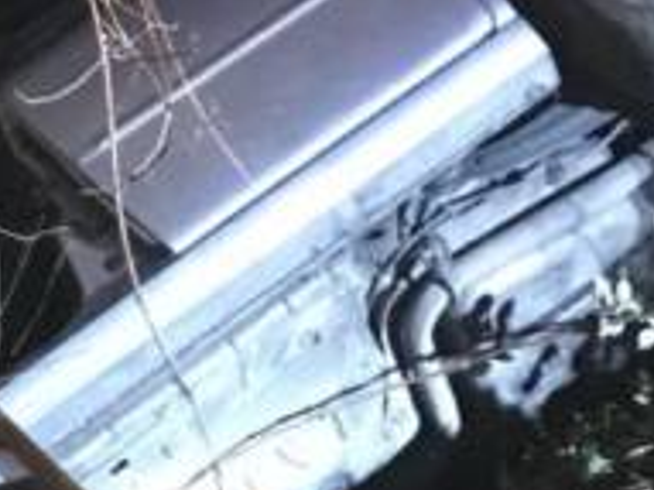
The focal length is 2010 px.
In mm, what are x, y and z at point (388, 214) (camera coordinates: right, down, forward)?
(105, -52, 3523)

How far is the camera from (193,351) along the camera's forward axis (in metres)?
3.37

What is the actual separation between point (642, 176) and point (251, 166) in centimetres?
79

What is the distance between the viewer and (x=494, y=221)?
12.0 ft

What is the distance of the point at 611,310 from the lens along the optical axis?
3.68 meters

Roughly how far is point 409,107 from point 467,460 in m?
0.73

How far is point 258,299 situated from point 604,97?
2.52ft

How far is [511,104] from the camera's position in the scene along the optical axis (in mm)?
3551

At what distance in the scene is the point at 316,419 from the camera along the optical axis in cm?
353

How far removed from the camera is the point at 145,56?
350 centimetres

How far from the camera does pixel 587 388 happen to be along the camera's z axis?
12.6 feet

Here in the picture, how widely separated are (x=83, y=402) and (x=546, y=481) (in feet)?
2.76

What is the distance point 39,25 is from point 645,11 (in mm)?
1111

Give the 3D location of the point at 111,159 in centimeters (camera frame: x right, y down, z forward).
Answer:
(-37, -15, 345)

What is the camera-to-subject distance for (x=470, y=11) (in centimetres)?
353

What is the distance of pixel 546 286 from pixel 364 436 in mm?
432

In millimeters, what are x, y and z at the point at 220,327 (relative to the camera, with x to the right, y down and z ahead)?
(-178, 138, 3390)

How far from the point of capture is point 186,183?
3.37 m
